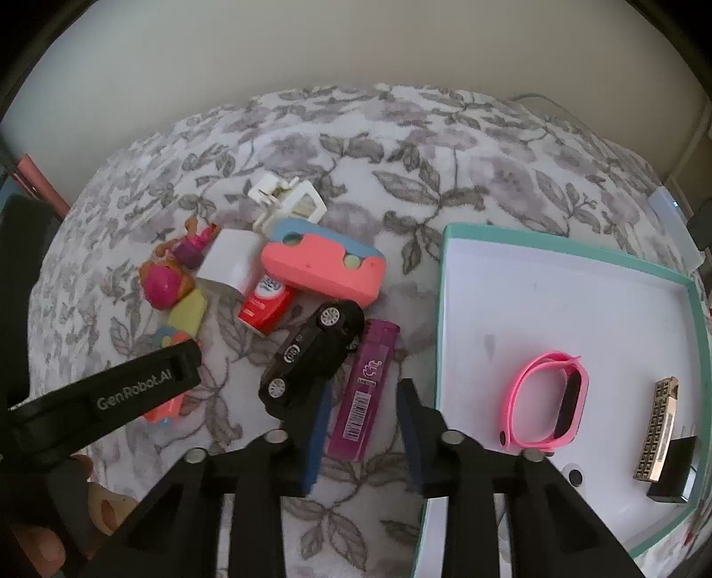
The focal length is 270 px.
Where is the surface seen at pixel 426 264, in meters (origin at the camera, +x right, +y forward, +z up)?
(0.043, 0.176, 0.032)

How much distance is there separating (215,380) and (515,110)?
1.473ft

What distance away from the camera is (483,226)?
0.476 ft

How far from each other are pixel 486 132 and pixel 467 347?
240 millimetres

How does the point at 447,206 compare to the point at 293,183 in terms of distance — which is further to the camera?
the point at 447,206

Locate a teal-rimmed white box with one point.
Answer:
[450, 311]

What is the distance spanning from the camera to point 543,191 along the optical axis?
19.0 centimetres

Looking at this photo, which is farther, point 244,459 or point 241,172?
point 241,172

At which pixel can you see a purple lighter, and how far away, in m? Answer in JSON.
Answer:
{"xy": [365, 391], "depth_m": 0.141}

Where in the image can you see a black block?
(674, 467)

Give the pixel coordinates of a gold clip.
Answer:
(659, 427)

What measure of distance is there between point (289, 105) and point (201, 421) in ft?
1.265

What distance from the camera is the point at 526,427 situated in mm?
128

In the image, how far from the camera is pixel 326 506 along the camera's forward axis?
0.128 meters

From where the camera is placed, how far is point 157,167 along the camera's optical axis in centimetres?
29.3

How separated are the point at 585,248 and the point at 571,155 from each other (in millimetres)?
182

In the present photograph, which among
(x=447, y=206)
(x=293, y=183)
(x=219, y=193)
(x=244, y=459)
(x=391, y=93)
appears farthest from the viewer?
(x=391, y=93)

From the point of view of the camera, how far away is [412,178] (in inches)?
8.10

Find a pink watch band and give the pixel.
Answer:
(548, 400)

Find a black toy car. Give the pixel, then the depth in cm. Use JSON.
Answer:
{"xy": [312, 356], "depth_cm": 13.4}

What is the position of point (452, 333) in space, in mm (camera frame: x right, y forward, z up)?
(54, 155, -12)

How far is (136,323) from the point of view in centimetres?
18.8

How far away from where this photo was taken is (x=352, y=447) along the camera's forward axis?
0.433 ft
